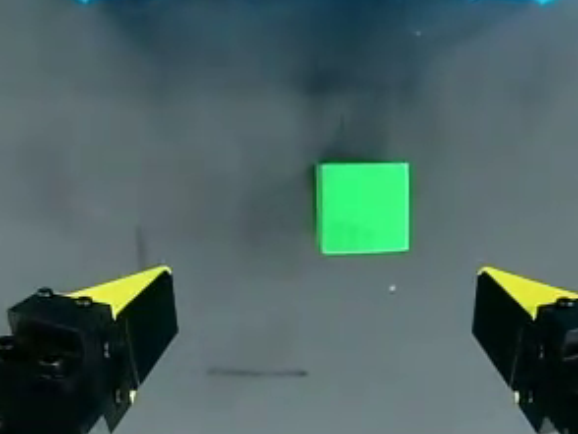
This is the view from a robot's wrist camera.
### The desk at column 28, row 165 — depth (inches)? Digits only.
6.5

### Calculate the distance from the desk at column 28, row 165 to the spot at column 480, row 107. In inches, please. Digits only.
7.9

### How far away does the spot at column 12, row 24 sit from the point where this was shot (inches)? Digits only.
6.2

